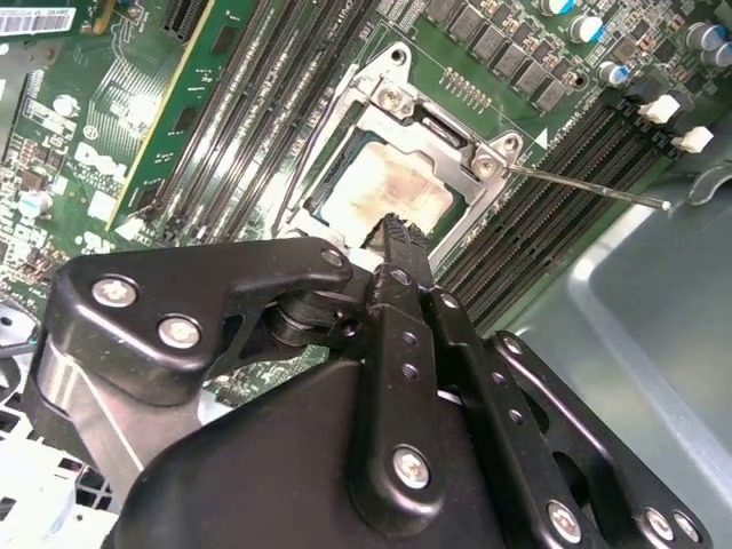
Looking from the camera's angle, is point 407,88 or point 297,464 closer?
point 297,464

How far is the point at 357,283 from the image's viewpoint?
0.120m

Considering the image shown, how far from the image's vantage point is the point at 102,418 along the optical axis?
0.209 ft

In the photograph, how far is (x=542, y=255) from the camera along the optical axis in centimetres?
20.5

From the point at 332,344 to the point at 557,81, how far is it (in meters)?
0.126

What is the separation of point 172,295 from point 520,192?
155 millimetres

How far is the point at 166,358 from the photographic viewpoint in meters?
0.064

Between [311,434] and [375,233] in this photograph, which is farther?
[375,233]

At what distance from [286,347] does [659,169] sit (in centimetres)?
17.2

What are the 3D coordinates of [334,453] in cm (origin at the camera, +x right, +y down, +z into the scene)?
(-0.4, 2.7, 6.7)

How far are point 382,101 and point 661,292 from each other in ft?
0.414

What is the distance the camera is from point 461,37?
153 mm

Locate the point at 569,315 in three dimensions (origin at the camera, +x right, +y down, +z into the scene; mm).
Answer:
(90, 19, 199)

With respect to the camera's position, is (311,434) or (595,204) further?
(595,204)

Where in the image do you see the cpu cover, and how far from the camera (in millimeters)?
[440, 125], 172 millimeters

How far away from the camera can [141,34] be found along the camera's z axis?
0.156 metres

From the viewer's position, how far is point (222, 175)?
18.0 cm

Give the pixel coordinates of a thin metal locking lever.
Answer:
(589, 189)

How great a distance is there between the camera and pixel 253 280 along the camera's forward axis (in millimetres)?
90
